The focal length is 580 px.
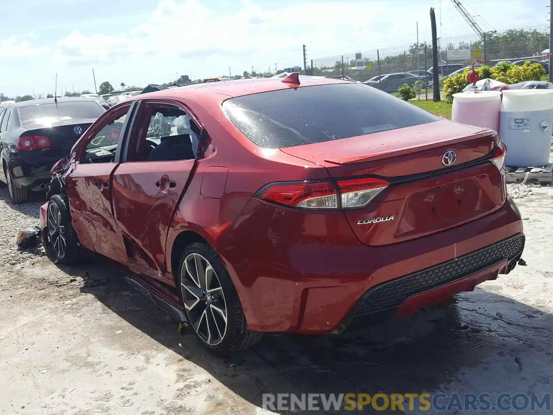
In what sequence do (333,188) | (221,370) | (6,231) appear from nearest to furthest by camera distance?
(333,188) < (221,370) < (6,231)

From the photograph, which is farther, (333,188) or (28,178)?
(28,178)

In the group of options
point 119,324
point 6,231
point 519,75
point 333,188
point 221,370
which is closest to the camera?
point 333,188

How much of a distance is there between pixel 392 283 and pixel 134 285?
2.49 meters

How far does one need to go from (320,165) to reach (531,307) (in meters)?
2.10

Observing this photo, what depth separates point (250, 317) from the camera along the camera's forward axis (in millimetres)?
3156

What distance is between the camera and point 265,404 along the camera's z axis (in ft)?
10.2

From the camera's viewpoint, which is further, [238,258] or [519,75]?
[519,75]

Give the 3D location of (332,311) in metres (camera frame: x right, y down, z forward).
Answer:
(0.28, 0.53, 2.94)

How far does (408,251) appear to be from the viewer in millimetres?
2924

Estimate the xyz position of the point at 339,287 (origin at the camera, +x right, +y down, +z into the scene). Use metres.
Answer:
(0.31, 0.39, 2.86)

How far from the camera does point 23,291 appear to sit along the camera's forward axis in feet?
17.1

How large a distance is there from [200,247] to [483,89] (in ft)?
27.9

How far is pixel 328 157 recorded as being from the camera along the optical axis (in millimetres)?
2938

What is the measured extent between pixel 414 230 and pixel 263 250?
782mm

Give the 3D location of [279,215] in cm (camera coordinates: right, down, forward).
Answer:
(1, 4, 291)

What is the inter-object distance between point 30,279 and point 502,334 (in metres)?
4.23

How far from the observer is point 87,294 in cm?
504

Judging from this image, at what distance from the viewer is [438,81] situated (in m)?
23.6

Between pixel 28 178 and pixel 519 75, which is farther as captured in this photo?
pixel 519 75

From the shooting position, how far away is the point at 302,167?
9.42 ft

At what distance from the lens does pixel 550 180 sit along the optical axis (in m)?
7.48

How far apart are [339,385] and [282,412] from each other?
1.23ft
